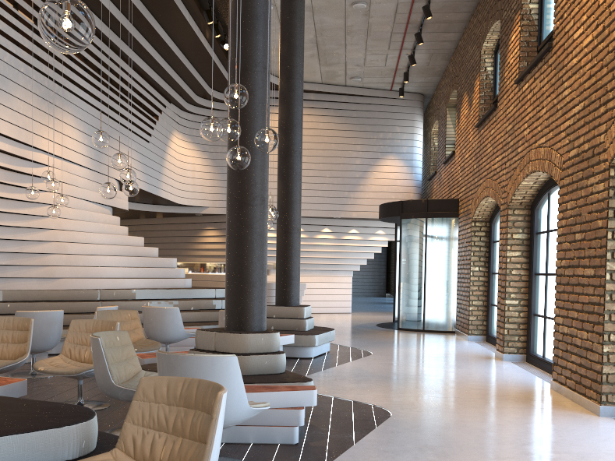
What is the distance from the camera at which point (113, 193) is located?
672 centimetres

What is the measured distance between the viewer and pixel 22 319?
21.2 ft

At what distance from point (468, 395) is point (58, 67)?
7.47 meters

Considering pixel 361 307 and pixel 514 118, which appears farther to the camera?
pixel 361 307

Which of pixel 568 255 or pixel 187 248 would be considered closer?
pixel 568 255

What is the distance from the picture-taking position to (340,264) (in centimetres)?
2078

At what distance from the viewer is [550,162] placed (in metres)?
7.99

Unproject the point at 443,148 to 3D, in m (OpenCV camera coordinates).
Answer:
(3.28, -1.97, 17.06)

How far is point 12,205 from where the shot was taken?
9388 mm

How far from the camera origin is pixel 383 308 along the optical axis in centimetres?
2321

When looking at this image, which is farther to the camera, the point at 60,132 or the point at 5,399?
the point at 60,132

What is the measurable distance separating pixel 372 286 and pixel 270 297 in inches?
699

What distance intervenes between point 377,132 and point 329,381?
12.3 meters

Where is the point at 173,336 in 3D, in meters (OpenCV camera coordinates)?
(-1.73, 1.37, 8.74)

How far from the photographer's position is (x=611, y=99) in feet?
20.5

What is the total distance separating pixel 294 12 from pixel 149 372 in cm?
693

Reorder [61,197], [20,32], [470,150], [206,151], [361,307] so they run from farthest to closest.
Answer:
[361,307], [206,151], [470,150], [20,32], [61,197]

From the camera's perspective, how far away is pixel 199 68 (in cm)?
1585

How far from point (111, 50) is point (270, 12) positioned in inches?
292

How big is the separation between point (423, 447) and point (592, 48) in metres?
4.24

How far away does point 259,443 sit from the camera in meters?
4.84

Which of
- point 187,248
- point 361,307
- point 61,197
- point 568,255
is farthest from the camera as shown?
point 361,307

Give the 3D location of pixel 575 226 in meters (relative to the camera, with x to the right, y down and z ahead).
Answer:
(2.67, -0.03, 6.99)
